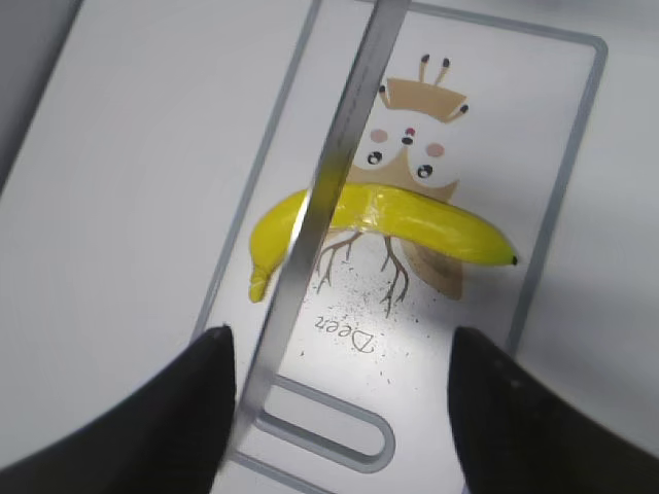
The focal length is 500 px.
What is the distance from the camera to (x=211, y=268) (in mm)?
399

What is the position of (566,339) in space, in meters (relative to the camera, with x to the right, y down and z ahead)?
(0.156, 0.072, 0.340)

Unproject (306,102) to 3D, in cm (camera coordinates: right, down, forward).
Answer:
(-2.1, -10.1, 39.4)

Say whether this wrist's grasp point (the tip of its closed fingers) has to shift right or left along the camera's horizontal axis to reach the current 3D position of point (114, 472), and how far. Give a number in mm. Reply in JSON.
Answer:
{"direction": "left", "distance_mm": 29}

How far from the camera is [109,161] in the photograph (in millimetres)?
431

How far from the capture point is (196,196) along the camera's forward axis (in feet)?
1.344

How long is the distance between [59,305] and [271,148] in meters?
0.221

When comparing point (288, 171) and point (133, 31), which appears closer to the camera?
point (288, 171)

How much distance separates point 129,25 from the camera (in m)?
0.443

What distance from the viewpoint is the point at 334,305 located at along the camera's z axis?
14.55 inches

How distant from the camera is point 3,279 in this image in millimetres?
440

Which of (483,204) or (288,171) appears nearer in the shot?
(483,204)

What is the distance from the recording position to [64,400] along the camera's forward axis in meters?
0.414

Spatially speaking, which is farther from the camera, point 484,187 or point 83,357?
point 83,357

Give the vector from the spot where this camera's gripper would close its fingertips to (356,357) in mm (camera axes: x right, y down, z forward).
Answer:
(15, 58, 242)

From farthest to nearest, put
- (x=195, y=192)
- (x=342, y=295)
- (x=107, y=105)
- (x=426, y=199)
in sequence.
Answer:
(x=107, y=105), (x=195, y=192), (x=342, y=295), (x=426, y=199)

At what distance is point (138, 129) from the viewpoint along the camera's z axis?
42.8cm

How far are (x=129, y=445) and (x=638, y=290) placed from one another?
0.349 meters

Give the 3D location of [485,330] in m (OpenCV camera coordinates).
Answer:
(0.104, 0.068, 0.347)

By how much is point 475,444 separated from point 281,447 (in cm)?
29.8

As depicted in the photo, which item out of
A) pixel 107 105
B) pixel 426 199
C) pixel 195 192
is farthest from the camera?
pixel 107 105

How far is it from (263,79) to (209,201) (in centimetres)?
10.7

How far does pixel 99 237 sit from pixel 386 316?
0.248 meters

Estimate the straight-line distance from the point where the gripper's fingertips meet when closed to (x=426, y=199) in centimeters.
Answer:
23.5

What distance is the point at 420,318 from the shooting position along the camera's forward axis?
1.167 feet

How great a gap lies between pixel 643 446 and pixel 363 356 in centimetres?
18.5

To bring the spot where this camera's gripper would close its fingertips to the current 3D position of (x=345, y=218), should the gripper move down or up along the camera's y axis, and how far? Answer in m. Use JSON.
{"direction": "up", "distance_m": 0.042}
